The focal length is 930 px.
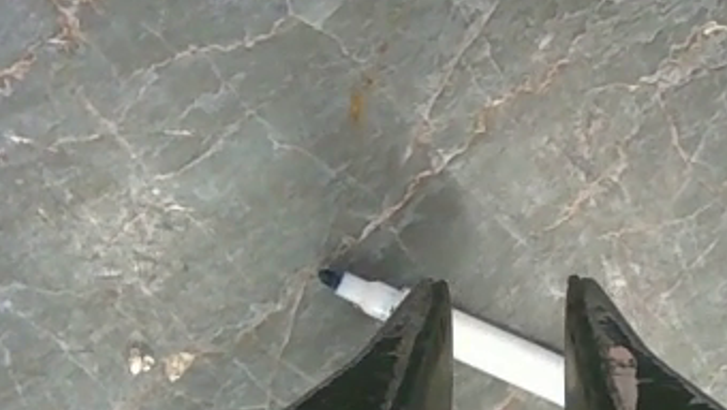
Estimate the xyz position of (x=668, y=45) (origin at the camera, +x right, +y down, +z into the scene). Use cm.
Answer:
(6.3, -3.3, 18.5)

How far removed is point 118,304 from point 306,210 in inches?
1.58

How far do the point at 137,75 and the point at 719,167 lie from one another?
119 millimetres

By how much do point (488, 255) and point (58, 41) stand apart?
0.09 metres

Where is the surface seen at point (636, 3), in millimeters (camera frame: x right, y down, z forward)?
(56, -42, 183)

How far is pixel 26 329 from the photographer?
189 millimetres

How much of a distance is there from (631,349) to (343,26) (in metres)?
0.10

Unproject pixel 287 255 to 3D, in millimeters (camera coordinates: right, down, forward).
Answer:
(-14, 10, 189)

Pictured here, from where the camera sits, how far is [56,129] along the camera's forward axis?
7.20 inches

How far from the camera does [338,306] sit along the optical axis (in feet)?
0.63

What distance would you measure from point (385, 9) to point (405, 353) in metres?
0.09

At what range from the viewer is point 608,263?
0.19 metres

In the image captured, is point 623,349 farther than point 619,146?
No

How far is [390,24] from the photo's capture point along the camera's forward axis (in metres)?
0.18

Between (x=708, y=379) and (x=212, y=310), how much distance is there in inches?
4.22

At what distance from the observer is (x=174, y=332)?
0.19 m

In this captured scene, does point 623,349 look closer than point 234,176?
Yes

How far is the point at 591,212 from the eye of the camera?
0.623 ft

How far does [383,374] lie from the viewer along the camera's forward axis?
0.342ft

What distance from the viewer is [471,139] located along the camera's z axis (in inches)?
7.33
